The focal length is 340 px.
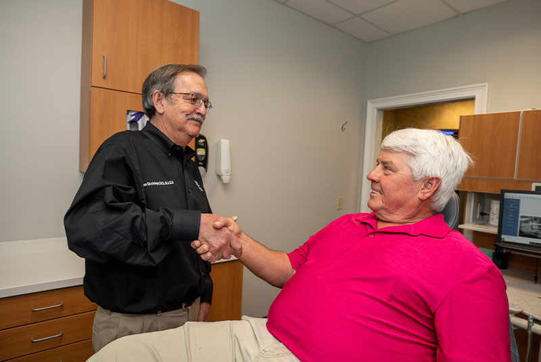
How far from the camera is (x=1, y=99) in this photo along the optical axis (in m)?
1.95

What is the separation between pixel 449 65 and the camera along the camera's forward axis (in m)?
3.32

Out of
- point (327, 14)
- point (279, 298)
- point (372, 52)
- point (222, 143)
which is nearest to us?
point (279, 298)

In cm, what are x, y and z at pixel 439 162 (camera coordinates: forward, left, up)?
(126, -63, 7)

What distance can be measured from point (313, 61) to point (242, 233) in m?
2.52

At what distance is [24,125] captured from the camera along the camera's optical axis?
6.63 ft

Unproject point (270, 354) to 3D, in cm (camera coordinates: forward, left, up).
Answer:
(114, 0, -58)

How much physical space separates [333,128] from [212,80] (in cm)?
154

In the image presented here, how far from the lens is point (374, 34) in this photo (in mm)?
3746

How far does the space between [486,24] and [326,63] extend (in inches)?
57.5

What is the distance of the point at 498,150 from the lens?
8.66ft

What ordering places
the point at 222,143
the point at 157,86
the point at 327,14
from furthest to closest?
the point at 327,14
the point at 222,143
the point at 157,86

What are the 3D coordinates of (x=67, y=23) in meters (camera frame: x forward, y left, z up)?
(2.10, 1.25, 0.97)

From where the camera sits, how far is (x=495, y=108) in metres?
3.00

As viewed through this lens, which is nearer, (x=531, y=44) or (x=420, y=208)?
(x=420, y=208)

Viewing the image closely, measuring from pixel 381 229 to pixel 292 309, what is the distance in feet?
1.47

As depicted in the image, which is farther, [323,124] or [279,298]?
[323,124]

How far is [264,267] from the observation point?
57.9 inches

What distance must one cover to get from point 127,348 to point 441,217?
3.89 ft

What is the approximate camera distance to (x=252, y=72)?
301 centimetres

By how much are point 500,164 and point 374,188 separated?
1834 mm

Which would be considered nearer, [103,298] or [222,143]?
[103,298]

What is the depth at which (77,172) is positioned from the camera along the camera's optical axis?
7.23ft
